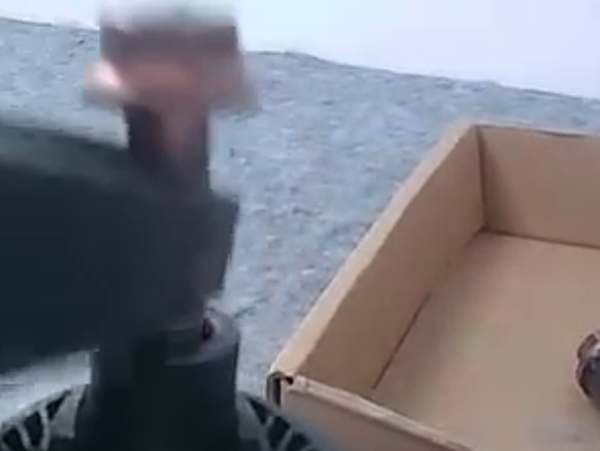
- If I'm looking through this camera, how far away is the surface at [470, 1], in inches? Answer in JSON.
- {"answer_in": 17.6}
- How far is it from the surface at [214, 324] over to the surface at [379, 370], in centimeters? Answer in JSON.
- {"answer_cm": 14.4}
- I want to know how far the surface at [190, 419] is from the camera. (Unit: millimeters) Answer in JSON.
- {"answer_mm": 112}
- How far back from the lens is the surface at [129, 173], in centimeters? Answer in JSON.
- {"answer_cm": 9.4}
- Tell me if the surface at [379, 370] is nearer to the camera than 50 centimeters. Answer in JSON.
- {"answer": true}
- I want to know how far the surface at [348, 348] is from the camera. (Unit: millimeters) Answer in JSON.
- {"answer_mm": 229}
